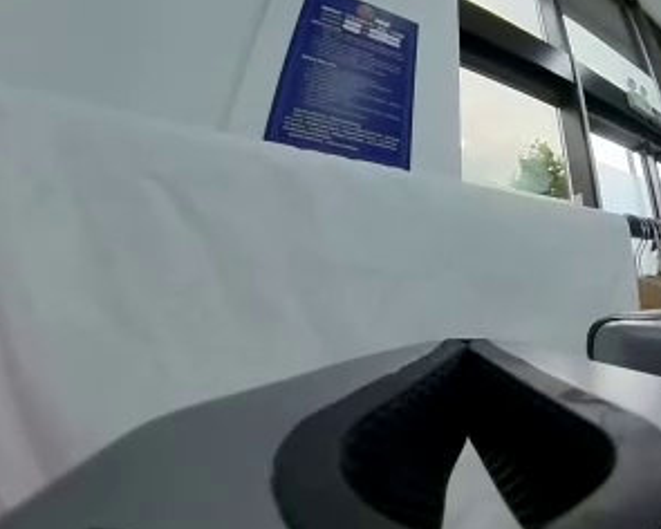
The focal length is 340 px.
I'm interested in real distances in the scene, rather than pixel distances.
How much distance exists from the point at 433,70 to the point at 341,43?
0.801ft

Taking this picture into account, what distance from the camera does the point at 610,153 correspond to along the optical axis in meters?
1.41

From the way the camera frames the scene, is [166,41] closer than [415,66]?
Yes

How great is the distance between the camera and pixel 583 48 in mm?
1557

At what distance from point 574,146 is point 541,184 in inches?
12.73

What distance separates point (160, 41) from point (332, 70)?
1.175 ft

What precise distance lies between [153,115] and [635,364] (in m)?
0.72

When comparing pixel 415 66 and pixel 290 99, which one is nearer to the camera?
pixel 290 99

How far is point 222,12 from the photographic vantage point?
2.055ft

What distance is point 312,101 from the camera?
0.65m

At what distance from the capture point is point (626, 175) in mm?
1417

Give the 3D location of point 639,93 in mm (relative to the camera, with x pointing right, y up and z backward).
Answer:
(1967, 1068, -1381)

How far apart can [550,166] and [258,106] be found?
4.383 feet

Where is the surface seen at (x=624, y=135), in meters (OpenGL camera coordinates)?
(1.755, 0.732, -1.429)

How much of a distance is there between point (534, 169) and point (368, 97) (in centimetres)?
101.1

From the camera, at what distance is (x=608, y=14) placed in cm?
186.6

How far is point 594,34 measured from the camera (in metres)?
1.70

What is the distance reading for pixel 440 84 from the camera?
0.73 m

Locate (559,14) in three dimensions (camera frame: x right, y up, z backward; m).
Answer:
(1.267, 1.477, -1.320)

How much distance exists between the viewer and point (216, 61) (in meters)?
0.62
